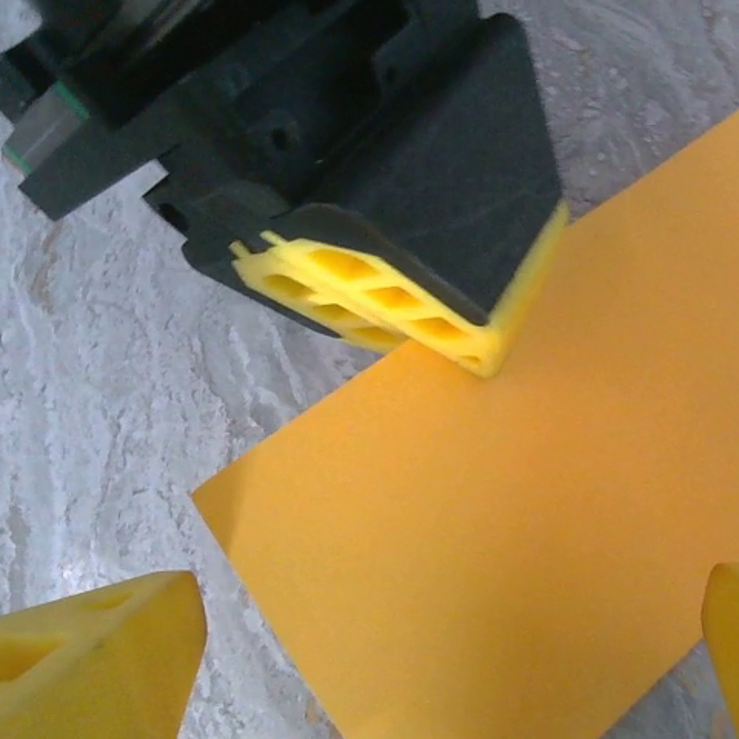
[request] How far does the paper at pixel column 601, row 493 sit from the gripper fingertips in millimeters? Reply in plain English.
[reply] Around 60 mm to the paper at pixel column 601, row 493.
